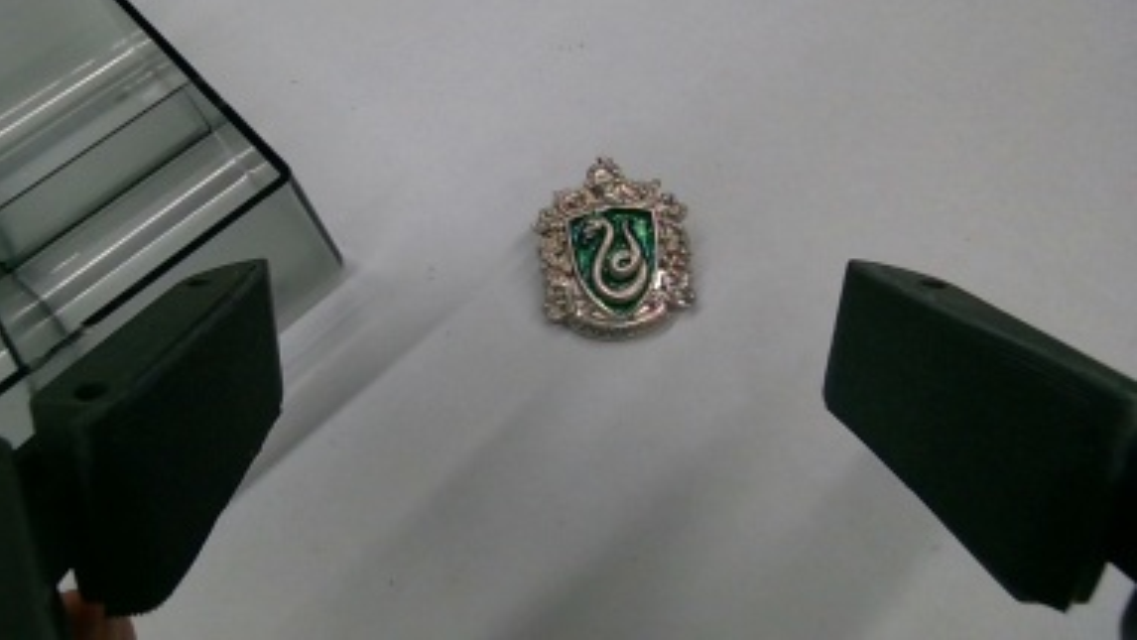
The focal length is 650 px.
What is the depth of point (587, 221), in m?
0.144
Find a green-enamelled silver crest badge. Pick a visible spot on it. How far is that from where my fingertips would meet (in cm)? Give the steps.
Where the fingertips would meet: at (561, 326), depth ≈ 11.4 cm
Green-enamelled silver crest badge: at (608, 230), depth ≈ 14.3 cm
Ahead = object depth - fingertip depth = 14.3 - 11.4 = 2.9 cm
Right of the fingertips ≈ 1.3 cm
Down from the fingertips ≈ -1.9 cm
Straight-line distance = √(ahead² + right² + down²) = √(2.9² + 1.3² + (-1.9)²) = 3.7 cm
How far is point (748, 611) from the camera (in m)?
0.116
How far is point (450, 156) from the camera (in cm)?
16.9
